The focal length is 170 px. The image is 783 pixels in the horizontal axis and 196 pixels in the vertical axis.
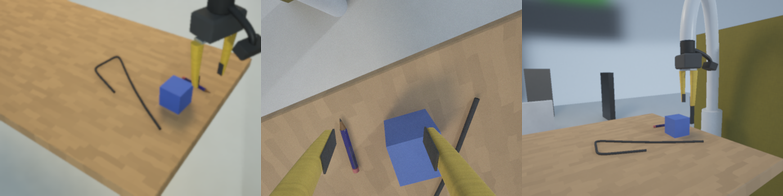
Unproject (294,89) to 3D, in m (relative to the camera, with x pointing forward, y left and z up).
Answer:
(0.827, 0.486, 0.040)

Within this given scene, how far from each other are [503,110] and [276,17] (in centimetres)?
88.2

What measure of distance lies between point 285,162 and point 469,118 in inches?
10.27

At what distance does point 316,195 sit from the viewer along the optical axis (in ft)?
0.852

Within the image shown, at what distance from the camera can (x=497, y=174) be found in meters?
0.273

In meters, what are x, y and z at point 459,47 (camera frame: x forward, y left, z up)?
(0.199, -0.077, 0.057)

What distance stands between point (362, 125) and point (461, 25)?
765mm

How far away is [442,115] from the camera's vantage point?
0.228 m

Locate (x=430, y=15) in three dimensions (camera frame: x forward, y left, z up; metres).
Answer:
(0.767, -0.173, 0.363)

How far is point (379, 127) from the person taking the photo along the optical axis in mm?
226

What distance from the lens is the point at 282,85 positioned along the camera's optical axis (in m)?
0.813

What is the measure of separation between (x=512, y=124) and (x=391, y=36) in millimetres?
647

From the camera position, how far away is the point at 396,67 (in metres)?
0.201

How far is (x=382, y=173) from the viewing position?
25.5cm

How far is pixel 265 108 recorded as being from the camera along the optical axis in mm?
845

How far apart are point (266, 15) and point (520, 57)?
0.903 metres

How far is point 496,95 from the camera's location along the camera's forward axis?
0.224 meters

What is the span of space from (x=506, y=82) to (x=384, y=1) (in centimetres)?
66.7

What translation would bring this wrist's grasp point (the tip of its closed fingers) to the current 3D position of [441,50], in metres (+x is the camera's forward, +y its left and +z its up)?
(0.068, -0.066, 0.082)
